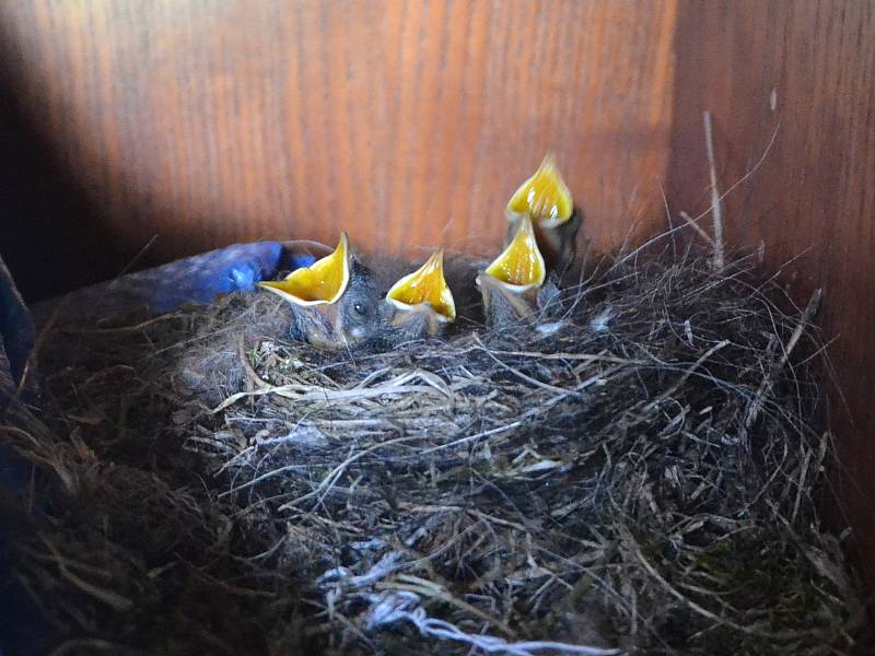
<question>Camera-to-nestling with open beak @ [331, 300] range?
A: 39.7 cm
B: 25.4 cm</question>
<answer>B</answer>
<question>Give the depth of the small stick @ [714, 196] relative to the camera.
A: 26.1 cm
B: 51.2 cm</question>
<answer>A</answer>
<question>Measure how far the small stick @ [714, 196] and the nestling with open beak @ [331, 300] are from each other.
A: 17.8 cm
B: 4.1 cm
C: 8.5 cm</question>
<answer>C</answer>
<question>What's the actual width across the small stick @ [714, 196]?</question>
<answer>0.2 cm</answer>
